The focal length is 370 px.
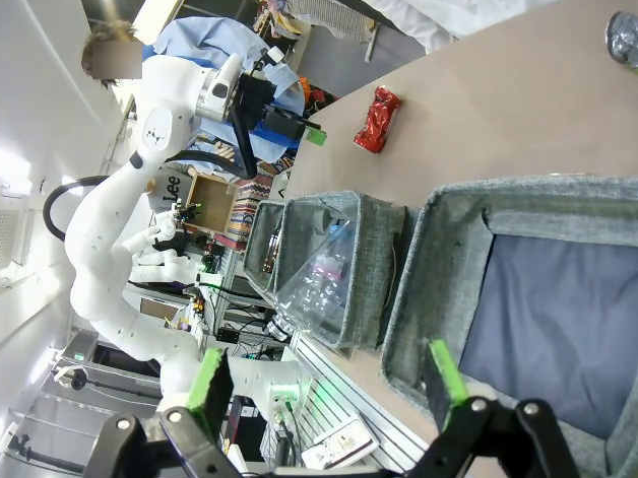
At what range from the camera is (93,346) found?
4.97 meters

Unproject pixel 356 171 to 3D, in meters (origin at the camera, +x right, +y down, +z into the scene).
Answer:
(0.077, -0.142, 0.751)

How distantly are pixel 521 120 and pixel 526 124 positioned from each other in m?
0.01

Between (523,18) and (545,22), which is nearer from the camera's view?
(545,22)

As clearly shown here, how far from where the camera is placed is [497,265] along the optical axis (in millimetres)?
368

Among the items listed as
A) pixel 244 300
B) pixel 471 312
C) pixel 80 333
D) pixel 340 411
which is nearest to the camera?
pixel 471 312

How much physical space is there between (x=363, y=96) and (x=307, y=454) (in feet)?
2.66

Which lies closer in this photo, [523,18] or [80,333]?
[523,18]

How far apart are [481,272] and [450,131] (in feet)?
0.75

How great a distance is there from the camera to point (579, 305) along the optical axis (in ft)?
0.87

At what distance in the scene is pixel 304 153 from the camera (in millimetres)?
1100

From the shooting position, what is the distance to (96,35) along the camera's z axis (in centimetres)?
98.4

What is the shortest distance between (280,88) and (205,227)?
1.74m

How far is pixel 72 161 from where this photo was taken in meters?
3.67

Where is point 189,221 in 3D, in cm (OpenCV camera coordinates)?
(-96.9, -13.2, 262.6)

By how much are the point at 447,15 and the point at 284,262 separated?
562 mm

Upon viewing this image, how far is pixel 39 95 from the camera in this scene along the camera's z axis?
2314mm

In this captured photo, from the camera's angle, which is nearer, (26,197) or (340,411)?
(340,411)

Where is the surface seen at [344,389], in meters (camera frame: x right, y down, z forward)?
(0.061, 0.354, 0.813)

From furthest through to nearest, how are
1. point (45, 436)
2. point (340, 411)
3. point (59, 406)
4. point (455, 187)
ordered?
point (59, 406) > point (45, 436) > point (340, 411) > point (455, 187)

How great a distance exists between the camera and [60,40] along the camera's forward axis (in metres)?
2.30

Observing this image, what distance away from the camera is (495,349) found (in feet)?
1.11

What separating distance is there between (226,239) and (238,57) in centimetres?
207.9
